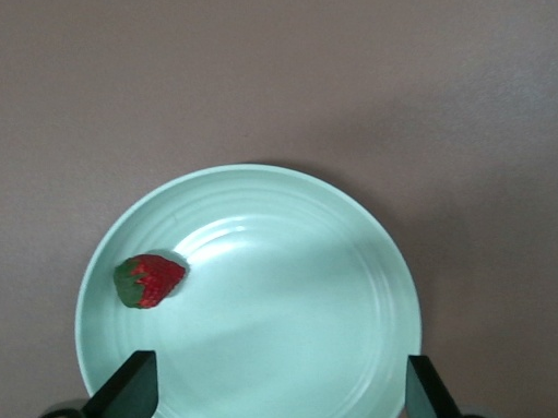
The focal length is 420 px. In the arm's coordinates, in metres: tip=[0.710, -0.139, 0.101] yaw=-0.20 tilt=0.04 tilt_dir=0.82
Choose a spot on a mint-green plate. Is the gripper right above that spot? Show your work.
Mint-green plate: pixel (284, 279)
Where the gripper would land: (289, 309)
Error right in the image ≈ -0.003 m
Error up in the image ≈ 0.019 m
Image right, in the arm's axes = (cos(yaw), sin(yaw)) = (cos(-0.20), sin(-0.20)) = (0.980, -0.199)
Image up, in the arm's axes = (-sin(yaw), cos(yaw)) = (0.199, 0.980)
Move = error right × image right + error up × image up = -0.003 × (0.980, -0.199) + 0.019 × (0.199, 0.980) = (0.001, 0.019) m
New position = tip + move = (0.710, -0.139) + (0.001, 0.019) = (0.711, -0.120) m
Distance to move = √(0.001² + 0.019²) = 0.019 m
Lined up (within 0.02 m)? 0.019 < 0.02, so yes
